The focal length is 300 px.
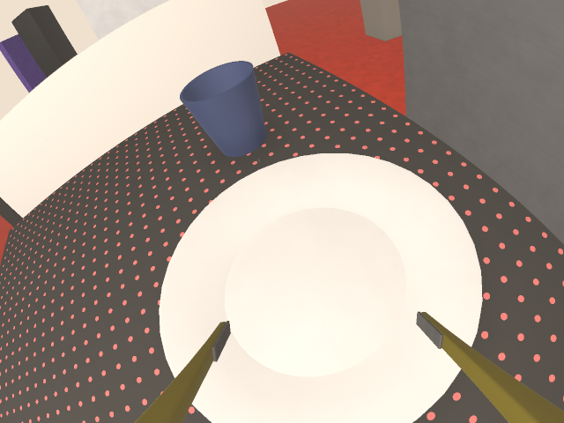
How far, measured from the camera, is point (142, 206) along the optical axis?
352mm

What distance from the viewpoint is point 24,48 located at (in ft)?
4.12

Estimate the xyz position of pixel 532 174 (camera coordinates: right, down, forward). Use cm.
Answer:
(51.4, -7.7, 46.1)

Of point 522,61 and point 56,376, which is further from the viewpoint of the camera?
point 522,61

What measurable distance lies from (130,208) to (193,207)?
0.346ft

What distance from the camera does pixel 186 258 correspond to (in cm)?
25.8

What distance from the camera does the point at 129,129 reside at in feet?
1.85

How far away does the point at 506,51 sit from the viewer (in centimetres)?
37.7

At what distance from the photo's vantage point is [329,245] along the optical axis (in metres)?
0.24

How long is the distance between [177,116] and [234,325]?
389mm

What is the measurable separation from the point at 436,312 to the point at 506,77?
0.51 metres

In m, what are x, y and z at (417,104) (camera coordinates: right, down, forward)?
(0.366, -0.290, 0.720)

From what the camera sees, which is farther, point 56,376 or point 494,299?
point 56,376

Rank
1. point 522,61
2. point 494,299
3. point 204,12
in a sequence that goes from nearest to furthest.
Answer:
point 494,299, point 522,61, point 204,12

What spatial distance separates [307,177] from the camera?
0.925ft

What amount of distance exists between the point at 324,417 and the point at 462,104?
0.67 metres

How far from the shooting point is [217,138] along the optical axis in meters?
0.33
